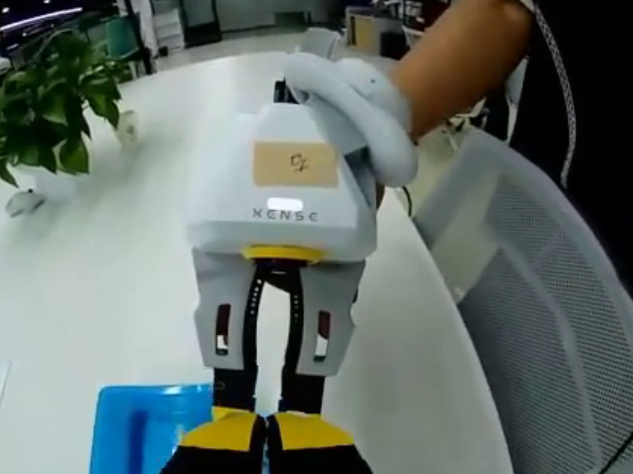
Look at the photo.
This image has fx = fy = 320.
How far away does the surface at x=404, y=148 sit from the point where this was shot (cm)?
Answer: 10.2 centimetres
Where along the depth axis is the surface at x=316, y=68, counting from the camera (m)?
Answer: 0.100 metres
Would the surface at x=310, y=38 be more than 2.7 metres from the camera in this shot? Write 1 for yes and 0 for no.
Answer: 0
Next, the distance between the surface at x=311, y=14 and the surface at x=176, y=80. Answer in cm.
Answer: 572.0 centimetres
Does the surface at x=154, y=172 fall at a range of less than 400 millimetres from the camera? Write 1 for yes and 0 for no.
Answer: 0
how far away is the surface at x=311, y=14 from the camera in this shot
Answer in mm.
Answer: 5349 millimetres
